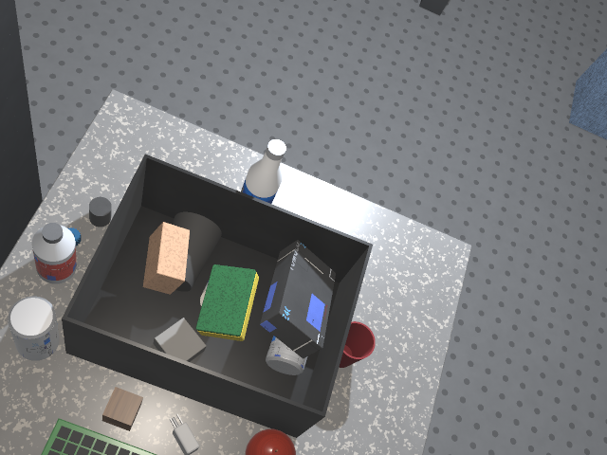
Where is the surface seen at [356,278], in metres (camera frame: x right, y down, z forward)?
(0.087, 0.084, 1.184)

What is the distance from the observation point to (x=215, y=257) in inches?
50.61

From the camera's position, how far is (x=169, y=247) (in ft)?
3.671

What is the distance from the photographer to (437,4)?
8.957ft

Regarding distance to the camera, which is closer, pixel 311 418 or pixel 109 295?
pixel 311 418

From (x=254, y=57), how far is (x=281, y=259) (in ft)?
4.631

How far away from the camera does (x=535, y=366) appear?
7.219 feet

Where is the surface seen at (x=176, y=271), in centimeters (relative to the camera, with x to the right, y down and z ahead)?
(-19.6, 6.8, 110.7)

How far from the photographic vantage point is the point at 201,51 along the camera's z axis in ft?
7.897

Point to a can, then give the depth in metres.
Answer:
(34, 328), 1.034 metres

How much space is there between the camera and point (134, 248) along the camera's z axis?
49.35 inches

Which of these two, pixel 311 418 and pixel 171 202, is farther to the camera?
pixel 171 202

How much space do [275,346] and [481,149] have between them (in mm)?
1579

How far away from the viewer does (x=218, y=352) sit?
1210mm

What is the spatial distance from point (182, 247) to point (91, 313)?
7.90 inches

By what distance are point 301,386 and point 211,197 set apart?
355 millimetres

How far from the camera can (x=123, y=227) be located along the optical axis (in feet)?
3.910

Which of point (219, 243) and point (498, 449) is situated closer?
point (219, 243)
